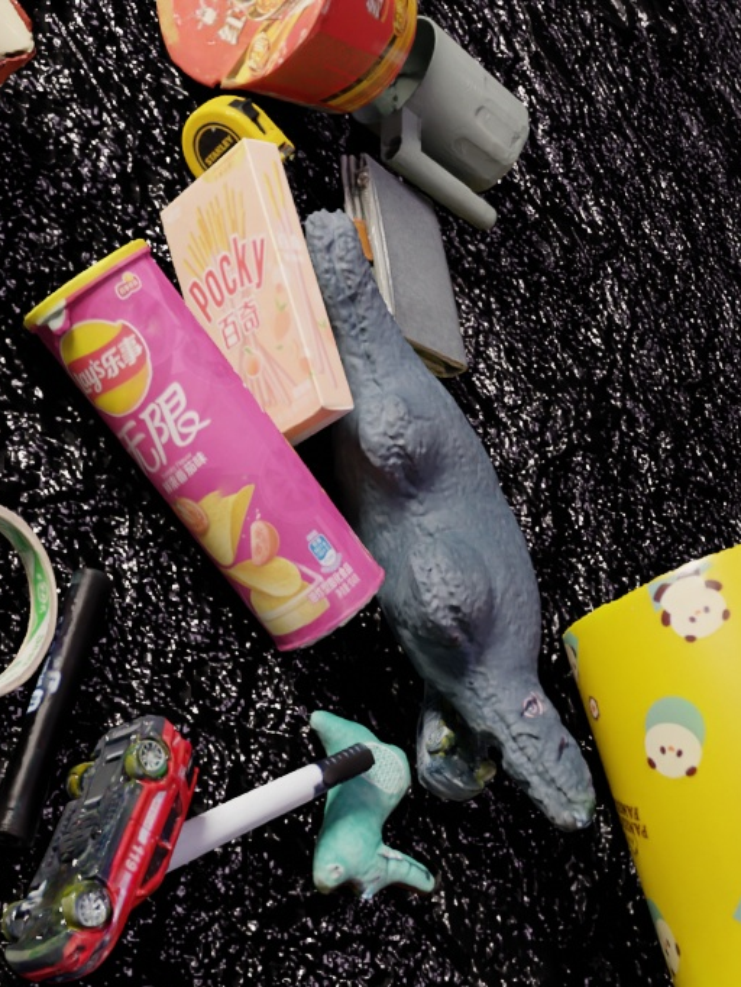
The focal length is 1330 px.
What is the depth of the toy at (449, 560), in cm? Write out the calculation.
Edge pixels: (324, 211), (484, 788)
True size across the line of sight ≈ 33.4 cm
Apparent size = sqrt((484 - 324)^2 + (788 - 211)^2) = 599 px
Distance from the camera = focal length * true size / apparent size = 1330 * 33.4 / 599 = 74.2 cm
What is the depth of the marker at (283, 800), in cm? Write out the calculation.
Edge pixels: (173, 849), (370, 749)
True size across the line of sight ≈ 10.5 cm
Apparent size = sqrt((370 - 173)^2 + (849 - 749)^2) = 221 px
Distance from the camera = focal length * true size / apparent size = 1330 * 10.5 / 221 = 63.2 cm
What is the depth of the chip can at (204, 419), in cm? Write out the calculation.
Edge pixels: (77, 274), (341, 627)
True size across the line of sight ≈ 22.3 cm
Apparent size = sqrt((341 - 77)^2 + (627 - 274)^2) = 441 px
Distance from the camera = focal length * true size / apparent size = 1330 * 22.3 / 441 = 67.3 cm
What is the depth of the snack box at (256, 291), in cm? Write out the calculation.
Edge pixels: (213, 164), (296, 444)
True size across the line of sight ≈ 15.9 cm
Apparent size = sqrt((296 - 213)^2 + (444 - 164)^2) = 292 px
Distance from the camera = focal length * true size / apparent size = 1330 * 15.9 / 292 = 72.4 cm
